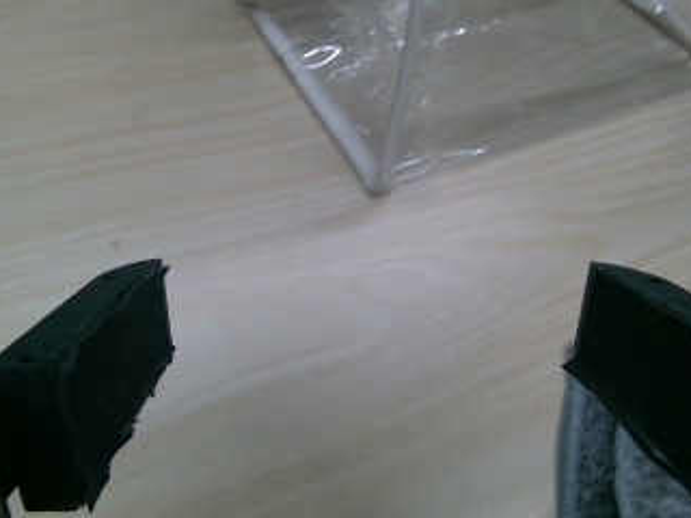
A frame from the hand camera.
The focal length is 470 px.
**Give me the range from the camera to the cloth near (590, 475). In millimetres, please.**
165 millimetres

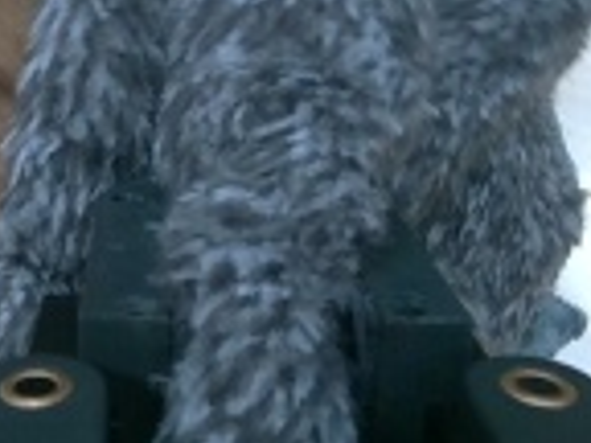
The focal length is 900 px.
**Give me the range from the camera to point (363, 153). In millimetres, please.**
89 millimetres

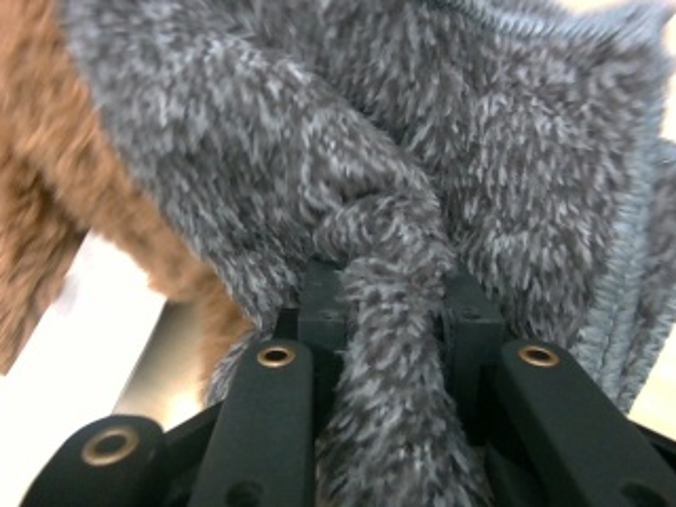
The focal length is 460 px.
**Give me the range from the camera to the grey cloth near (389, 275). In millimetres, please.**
83 millimetres

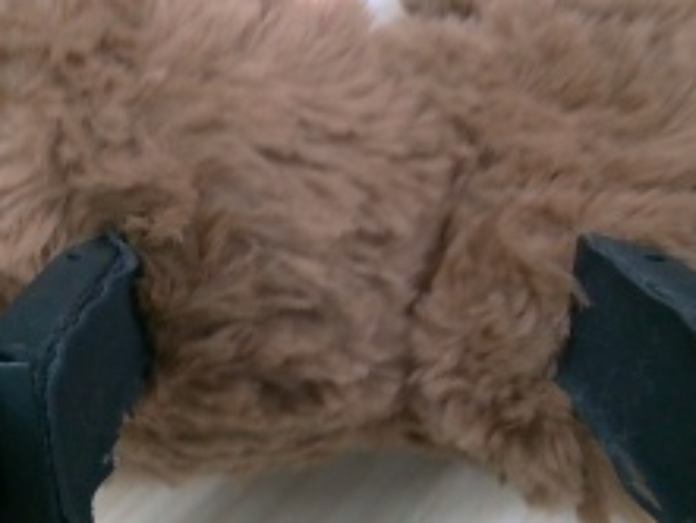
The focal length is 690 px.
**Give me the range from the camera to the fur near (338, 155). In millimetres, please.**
108 millimetres

